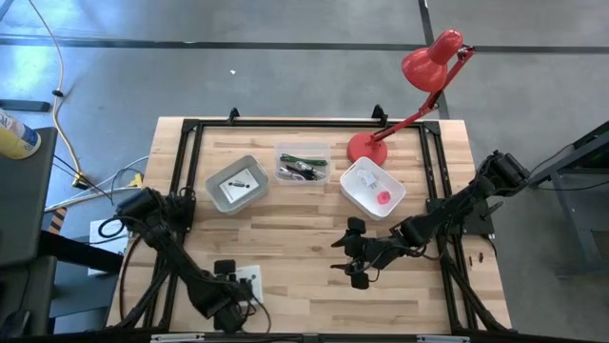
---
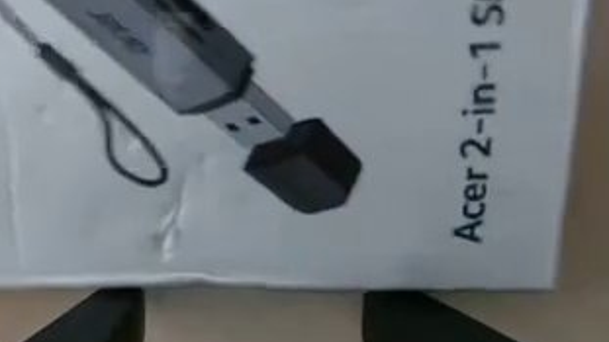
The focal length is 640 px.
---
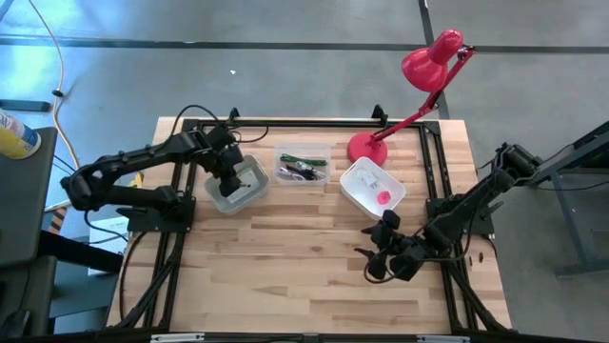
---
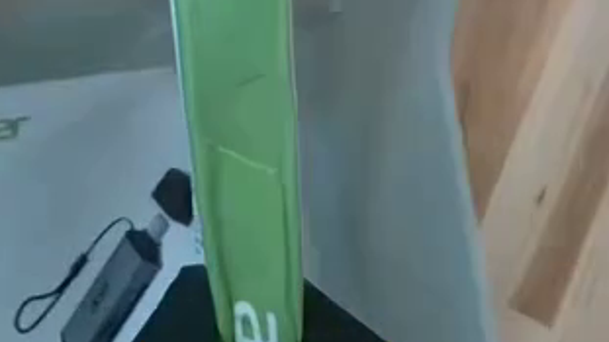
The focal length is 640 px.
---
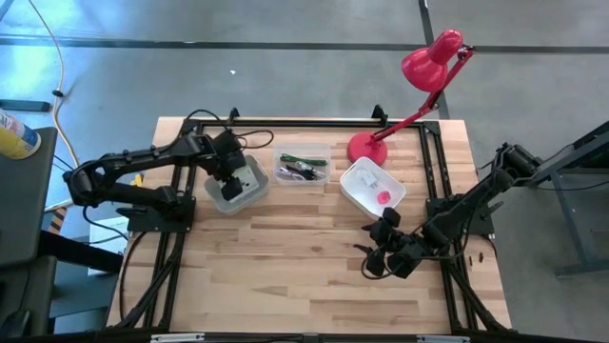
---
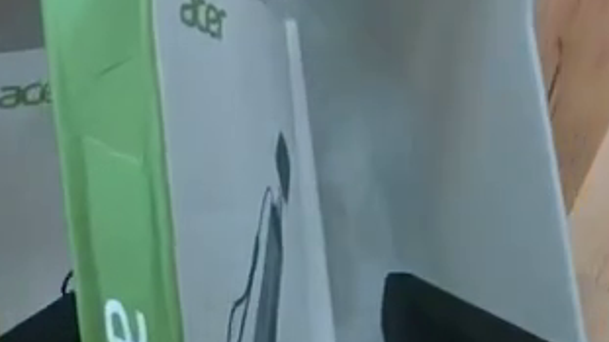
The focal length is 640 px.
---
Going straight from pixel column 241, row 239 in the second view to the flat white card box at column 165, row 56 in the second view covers 2.8 centimeters.
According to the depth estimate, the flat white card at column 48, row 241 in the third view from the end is 16.6 centimeters from the camera.
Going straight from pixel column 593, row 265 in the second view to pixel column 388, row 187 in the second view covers 5.1 centimeters.
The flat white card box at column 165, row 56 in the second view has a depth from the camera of 8.5 centimeters.
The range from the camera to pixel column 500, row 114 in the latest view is 15.5 centimeters.
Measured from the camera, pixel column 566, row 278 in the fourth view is 24.8 centimeters away.
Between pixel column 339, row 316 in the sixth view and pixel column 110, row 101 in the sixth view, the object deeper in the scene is pixel column 339, row 316 in the sixth view.
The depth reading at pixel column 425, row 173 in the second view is 9.2 centimeters.
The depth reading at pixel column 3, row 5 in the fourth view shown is 15.1 centimeters.
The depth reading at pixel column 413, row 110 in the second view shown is 9.0 centimeters.
